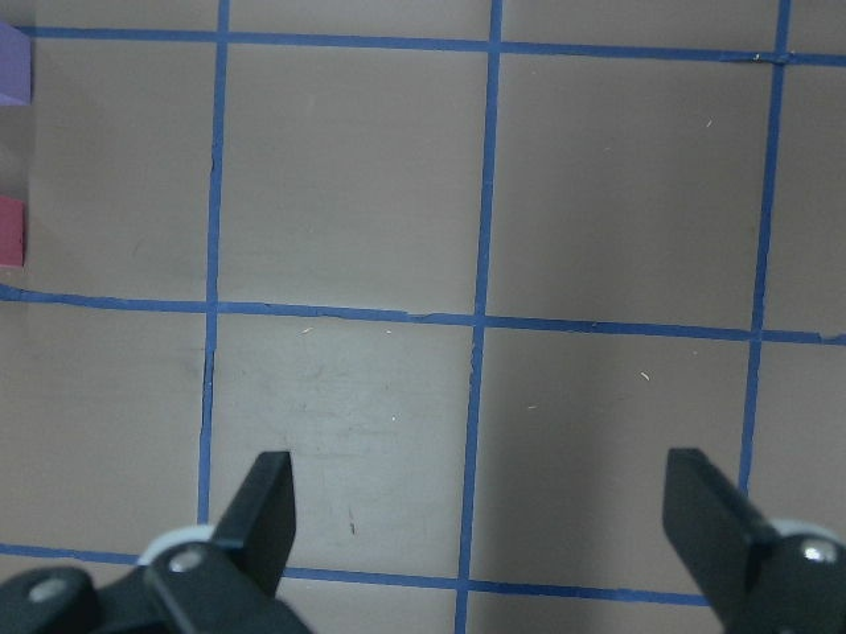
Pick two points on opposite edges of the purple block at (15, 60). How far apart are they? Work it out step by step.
Actual size ≈ 6.3 cm
Edge pixels: (15, 31), (15, 105)
Apparent size = 105 - 31 = 74 px
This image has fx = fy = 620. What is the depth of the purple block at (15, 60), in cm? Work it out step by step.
Distance = focal length × actual size / apparent size = 620 × 6.3 / 74 = 52.8 cm
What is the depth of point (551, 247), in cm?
53.8
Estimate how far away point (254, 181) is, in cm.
54.6
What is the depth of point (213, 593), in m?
0.089
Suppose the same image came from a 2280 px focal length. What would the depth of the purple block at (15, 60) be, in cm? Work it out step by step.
Distance = focal length × actual size / apparent size = 2280 × 6.3 / 74 = 194.1 cm
